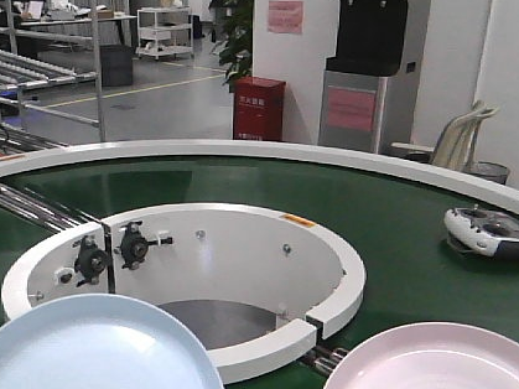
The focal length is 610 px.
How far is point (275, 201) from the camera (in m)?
1.498
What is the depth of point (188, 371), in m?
0.435
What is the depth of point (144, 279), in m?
1.358
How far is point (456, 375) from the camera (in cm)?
47.6
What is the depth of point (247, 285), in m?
1.385
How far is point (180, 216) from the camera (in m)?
1.333
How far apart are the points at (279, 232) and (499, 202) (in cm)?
56.3
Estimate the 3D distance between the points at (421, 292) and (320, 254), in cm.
20.7
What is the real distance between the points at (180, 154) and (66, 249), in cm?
72.4
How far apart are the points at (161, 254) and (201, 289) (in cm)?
13.2
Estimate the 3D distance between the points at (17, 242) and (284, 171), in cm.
83.9
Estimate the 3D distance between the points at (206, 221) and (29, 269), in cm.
42.3
